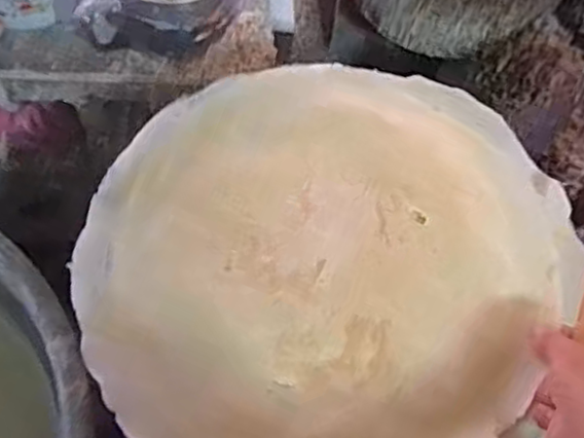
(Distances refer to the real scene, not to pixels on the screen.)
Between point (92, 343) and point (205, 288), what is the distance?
9.3 centimetres

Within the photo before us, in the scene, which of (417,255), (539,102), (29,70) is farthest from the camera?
(539,102)

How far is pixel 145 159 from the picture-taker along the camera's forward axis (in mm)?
584

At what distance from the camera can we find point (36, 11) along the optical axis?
686 millimetres

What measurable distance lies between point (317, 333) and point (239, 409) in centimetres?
8.1

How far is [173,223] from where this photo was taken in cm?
56.1

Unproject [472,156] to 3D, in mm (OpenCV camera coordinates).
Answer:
(154, -54, 624)

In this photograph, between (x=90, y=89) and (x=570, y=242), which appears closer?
(x=570, y=242)

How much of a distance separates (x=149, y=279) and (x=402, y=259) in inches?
7.83

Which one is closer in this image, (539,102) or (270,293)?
(270,293)

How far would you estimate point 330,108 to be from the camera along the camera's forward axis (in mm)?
622

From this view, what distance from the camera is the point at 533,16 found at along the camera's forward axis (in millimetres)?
1213

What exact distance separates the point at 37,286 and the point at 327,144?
32.3cm

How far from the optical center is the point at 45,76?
70.2 cm

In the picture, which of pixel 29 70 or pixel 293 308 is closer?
pixel 293 308

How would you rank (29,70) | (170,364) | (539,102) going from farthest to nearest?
(539,102)
(29,70)
(170,364)

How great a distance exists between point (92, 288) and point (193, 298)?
80mm

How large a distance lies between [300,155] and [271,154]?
2.4 cm

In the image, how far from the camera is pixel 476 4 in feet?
3.789

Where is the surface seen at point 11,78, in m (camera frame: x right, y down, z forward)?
(-0.280, -0.140, 0.692)

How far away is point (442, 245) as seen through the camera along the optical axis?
581 mm

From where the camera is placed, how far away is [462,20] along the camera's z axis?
1.187m

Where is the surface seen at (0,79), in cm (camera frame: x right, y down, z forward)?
(-29.1, -13.9, 69.0)
